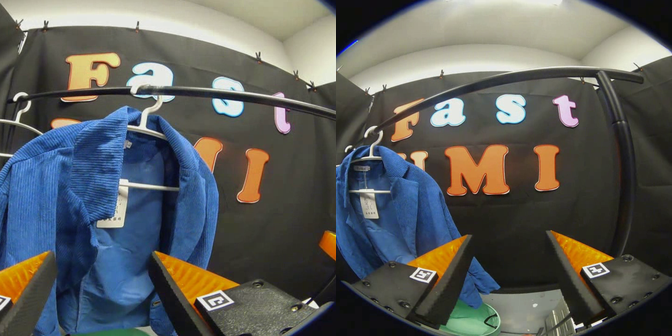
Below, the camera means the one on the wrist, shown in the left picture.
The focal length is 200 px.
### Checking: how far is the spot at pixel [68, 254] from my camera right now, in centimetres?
Close to 28.7 cm.

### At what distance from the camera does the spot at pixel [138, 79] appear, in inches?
About 32.9 in from the camera.

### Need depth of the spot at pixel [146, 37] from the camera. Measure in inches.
I'd estimate 33.6 in.

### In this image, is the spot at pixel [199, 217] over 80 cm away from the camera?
no

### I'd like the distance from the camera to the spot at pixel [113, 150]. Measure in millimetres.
253 mm from the camera.

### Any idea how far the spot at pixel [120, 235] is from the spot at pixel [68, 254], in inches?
That's roughly 4.3 in.

